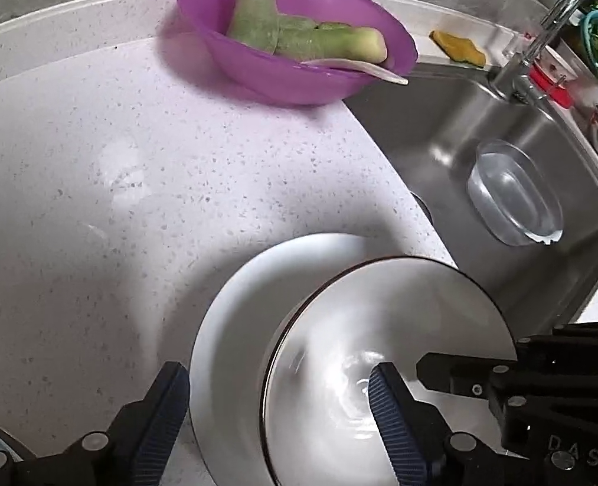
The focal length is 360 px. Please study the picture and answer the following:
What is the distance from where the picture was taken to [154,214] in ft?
0.72

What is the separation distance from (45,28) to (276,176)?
264 mm

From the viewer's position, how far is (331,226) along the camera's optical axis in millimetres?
254

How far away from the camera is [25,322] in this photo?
0.531 ft

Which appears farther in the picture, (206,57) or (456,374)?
(206,57)

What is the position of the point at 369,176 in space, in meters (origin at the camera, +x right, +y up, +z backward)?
(0.058, 0.055, -0.291)

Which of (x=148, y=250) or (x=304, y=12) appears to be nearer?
(x=148, y=250)

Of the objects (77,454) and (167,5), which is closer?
(77,454)

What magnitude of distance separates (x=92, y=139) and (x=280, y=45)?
6.82 inches

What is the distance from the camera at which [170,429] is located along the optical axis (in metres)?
0.09

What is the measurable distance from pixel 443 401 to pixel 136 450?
5.25 inches

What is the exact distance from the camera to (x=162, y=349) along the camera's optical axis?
18.1cm

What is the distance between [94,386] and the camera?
160 mm

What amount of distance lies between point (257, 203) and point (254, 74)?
0.11 metres

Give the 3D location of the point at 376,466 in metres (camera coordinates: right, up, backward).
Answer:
(0.033, -0.090, -0.126)

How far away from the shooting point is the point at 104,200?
21.4 cm

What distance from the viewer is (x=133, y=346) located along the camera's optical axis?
0.18 metres

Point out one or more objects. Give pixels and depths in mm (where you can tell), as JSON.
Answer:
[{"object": "clear glass bowl", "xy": [514, 191]}, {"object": "white plate", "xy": [231, 324]}, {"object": "steel sink", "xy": [496, 135], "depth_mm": 678}]
